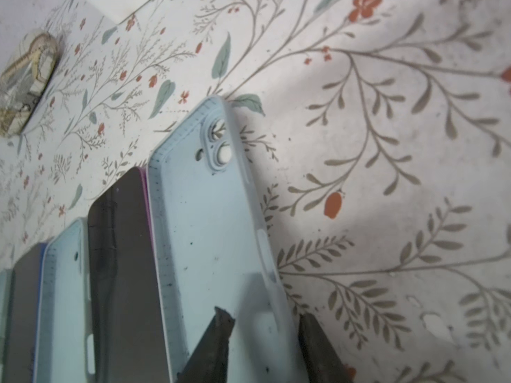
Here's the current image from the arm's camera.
the bare phone @ x=121, y=243 side relative to gripper (left/right)	Left.
the bare phone @ x=121, y=243 offset from the gripper tips along pointing direction	0.067 m.
